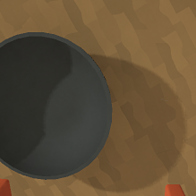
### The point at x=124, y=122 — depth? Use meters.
0.230

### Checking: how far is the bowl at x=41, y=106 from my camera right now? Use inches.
9.2

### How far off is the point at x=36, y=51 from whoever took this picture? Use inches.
8.5

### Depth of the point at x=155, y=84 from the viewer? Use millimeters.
219

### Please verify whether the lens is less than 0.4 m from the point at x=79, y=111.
Yes.

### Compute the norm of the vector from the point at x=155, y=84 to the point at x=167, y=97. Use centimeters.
1.4

